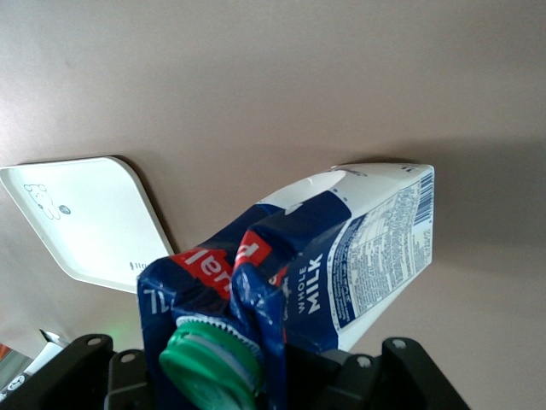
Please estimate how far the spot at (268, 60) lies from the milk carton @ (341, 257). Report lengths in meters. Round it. ~0.16 meters
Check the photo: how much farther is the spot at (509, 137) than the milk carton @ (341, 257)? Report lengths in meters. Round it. ~0.05 meters
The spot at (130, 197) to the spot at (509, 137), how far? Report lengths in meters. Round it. ~0.37 meters
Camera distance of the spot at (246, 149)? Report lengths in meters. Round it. ~0.29 meters
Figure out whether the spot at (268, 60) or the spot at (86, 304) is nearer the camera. The spot at (268, 60)
